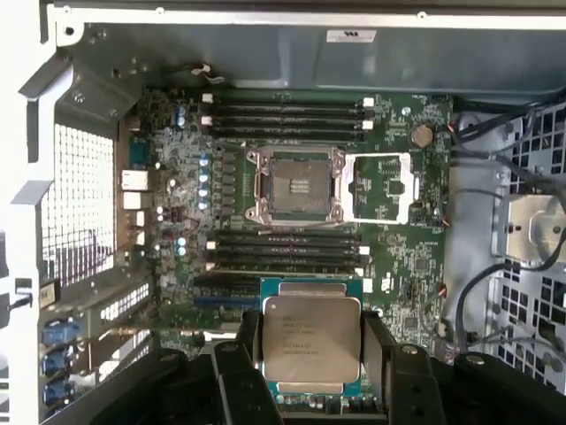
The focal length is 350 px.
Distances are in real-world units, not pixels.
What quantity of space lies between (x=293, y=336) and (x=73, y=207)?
0.192 metres

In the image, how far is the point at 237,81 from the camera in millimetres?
320

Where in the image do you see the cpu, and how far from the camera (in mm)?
(311, 348), 152 mm

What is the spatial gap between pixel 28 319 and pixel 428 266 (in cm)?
32.3

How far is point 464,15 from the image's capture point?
7.15 inches

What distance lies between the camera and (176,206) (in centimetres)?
33.8

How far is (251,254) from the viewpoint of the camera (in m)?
0.339

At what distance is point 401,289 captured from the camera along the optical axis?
0.345 m

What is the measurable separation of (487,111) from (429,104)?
0.222 feet

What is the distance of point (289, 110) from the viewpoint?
33.3 cm

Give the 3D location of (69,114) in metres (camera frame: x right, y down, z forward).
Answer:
(-0.147, -0.070, 0.237)

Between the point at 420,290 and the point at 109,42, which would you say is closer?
the point at 109,42

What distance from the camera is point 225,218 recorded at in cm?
34.2

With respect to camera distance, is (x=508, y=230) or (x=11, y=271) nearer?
(x=11, y=271)

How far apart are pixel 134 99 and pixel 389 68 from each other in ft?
0.680

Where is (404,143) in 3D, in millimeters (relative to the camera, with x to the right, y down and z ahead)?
(116, -70, 335)

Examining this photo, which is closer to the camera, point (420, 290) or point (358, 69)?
point (358, 69)

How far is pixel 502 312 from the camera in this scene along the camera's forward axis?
13.72 inches
